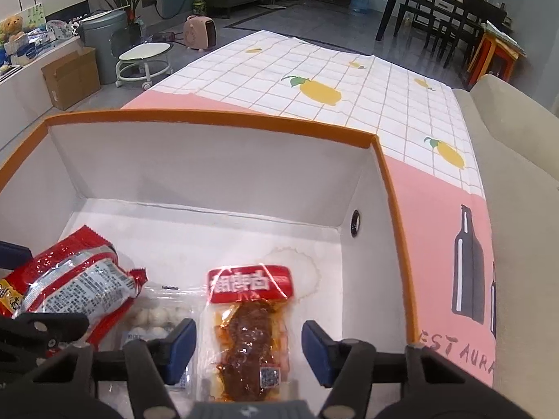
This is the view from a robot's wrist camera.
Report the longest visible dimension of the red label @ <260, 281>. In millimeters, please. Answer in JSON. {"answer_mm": 66}
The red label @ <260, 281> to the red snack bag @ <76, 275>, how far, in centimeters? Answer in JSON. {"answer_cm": 13.4}
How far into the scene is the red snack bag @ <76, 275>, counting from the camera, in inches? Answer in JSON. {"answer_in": 6.8}
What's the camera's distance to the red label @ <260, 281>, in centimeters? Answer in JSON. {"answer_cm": 23.5}
